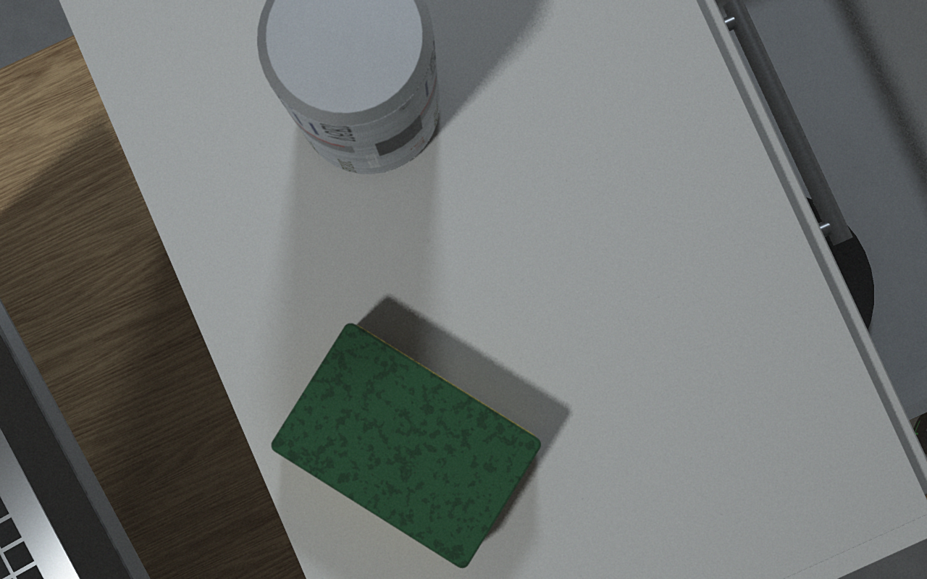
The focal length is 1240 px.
> distance camera the sponge at [406, 444]
A. 21.0 inches
B. 13.7 inches
A. 21.0 inches
> Is it more than 7.4 inches from the camera to the can at [354, 77]?
A. Yes
B. No
A. Yes
> How far does the camera sit from the surface at [387, 158]?
A. 39.3 inches
B. 21.4 inches
C. 72.2 inches
D. 132.7 inches
B. 21.4 inches
> I want the one farther from the camera, the surface at [531, 38] or the surface at [921, 259].
A. the surface at [921, 259]
B. the surface at [531, 38]
A. the surface at [921, 259]
> Distance of the surface at [37, 431] from camera < 20 inches?
A. Yes
B. No
B. No
> Could you estimate how far the surface at [660, 402] is from the camera?
A. 45.0 inches
B. 31.8 inches
C. 22.5 inches
C. 22.5 inches
> How far back from the lens is the surface at [786, 369]?
A. 103.1 inches
B. 22.5 inches
C. 48.2 inches
D. 10.5 inches
B. 22.5 inches
